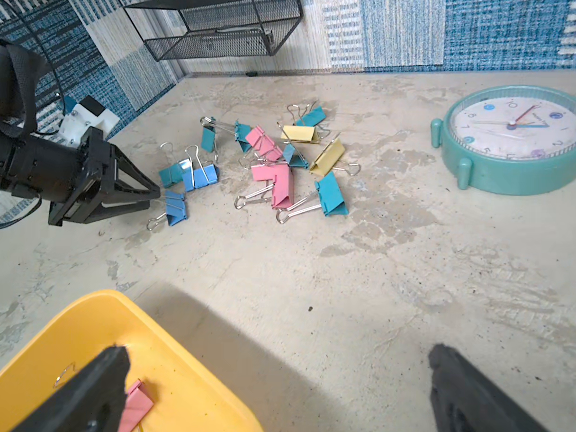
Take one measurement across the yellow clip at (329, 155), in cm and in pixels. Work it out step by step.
Physical size ≈ 5.3 cm
Opposite edges: (315, 174), (341, 142)
Size in the image = √((341 − 315)² + (174 − 142)²) = 41 px
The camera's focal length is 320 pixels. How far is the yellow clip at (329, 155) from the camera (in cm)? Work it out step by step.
Distance = focal length × physical size ÷ size in the image = 320 × 5.3 ÷ 41 = 41.4 cm
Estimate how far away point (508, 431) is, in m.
0.07
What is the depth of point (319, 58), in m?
0.63
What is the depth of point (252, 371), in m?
0.27
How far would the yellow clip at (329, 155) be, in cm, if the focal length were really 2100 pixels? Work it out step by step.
Distance = focal length × physical size ÷ size in the image = 2100 × 5.3 ÷ 41 = 271.5 cm
